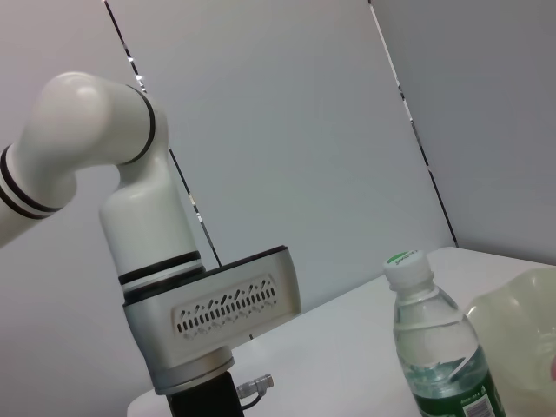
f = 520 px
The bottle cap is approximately 3.0 cm in width.
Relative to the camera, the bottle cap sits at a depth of 37.1 cm.
